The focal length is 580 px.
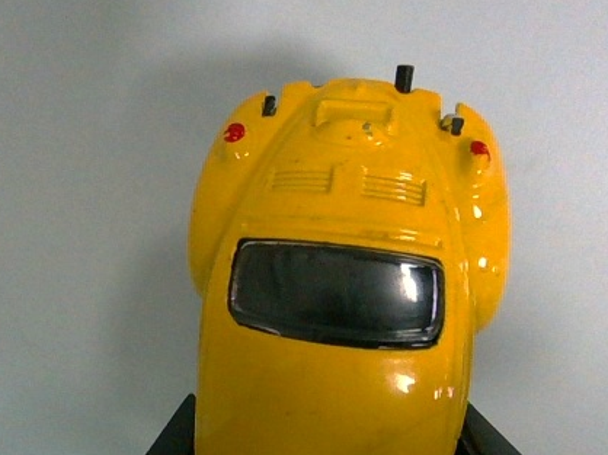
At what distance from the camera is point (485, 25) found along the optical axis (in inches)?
4.82

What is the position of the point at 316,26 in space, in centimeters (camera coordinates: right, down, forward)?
(0.2, -4.3, 12.8)

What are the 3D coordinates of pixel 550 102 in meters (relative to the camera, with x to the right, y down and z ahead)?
(0.050, -0.025, 0.124)

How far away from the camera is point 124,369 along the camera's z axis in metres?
0.155

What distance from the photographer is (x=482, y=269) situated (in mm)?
79

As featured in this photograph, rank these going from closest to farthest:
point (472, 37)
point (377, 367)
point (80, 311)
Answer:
point (377, 367) → point (472, 37) → point (80, 311)

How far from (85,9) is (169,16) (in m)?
0.021

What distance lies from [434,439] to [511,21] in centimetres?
8.7

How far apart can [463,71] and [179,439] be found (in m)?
0.092

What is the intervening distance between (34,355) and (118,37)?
91 millimetres

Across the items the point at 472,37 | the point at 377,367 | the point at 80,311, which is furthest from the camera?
the point at 80,311

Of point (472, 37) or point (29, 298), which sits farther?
point (29, 298)

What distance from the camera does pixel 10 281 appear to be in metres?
0.154

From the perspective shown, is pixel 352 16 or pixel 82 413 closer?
pixel 352 16

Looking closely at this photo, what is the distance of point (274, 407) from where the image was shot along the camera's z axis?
70 millimetres

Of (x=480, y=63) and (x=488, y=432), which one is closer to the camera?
(x=488, y=432)

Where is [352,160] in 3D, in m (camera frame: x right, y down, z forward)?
(0.006, -0.008, 0.075)

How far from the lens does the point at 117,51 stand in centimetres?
13.5

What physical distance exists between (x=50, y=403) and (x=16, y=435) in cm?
1.9

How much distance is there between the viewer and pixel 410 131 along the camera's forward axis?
78 mm

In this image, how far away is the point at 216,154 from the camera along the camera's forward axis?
0.265ft

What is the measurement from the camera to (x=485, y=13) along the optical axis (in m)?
0.122

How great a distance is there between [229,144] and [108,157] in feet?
0.236
